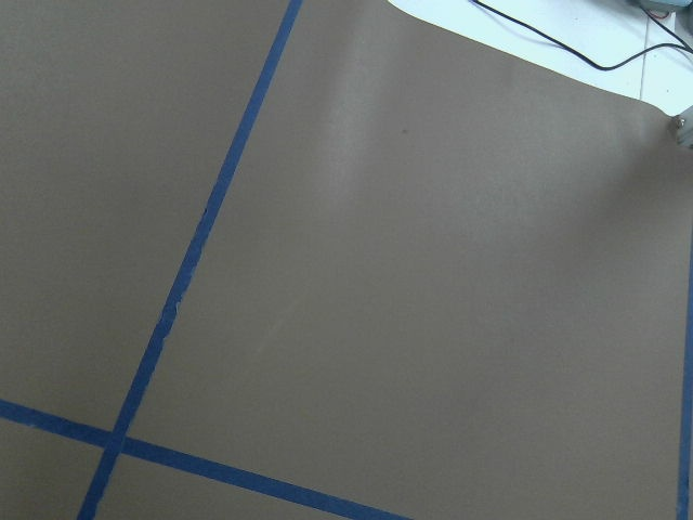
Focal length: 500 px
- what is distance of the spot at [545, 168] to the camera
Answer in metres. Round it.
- 0.43 m
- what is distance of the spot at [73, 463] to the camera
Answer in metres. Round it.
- 0.30 m
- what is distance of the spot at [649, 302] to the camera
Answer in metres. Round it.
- 0.41 m
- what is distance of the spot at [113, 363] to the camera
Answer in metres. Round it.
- 0.32 m
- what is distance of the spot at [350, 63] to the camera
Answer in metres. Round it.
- 0.42 m
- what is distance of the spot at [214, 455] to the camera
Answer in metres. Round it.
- 0.32 m
